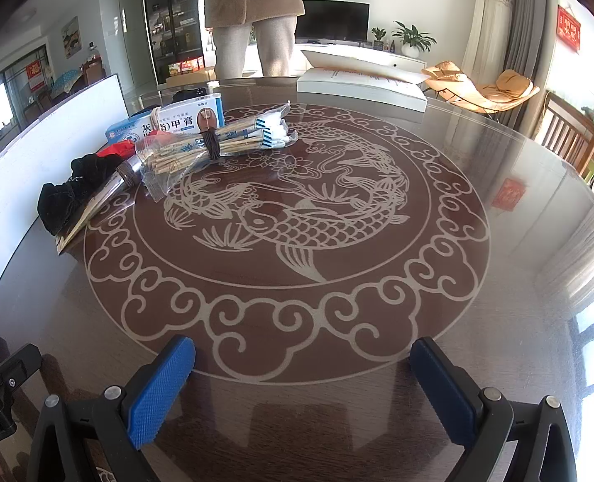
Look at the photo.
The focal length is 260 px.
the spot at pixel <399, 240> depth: 153mm
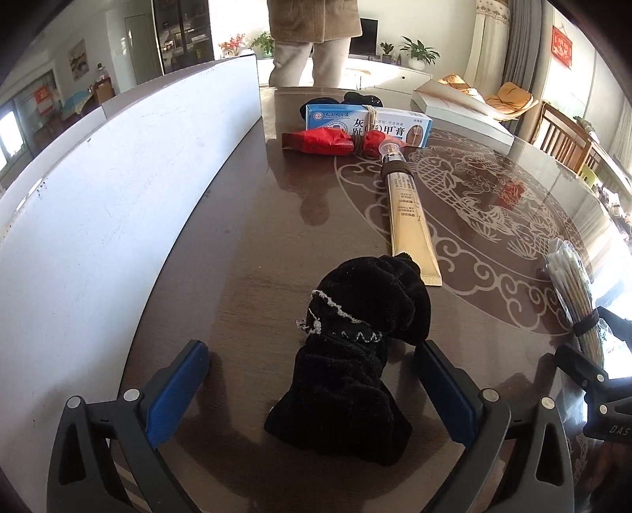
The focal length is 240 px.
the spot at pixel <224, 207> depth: 175mm
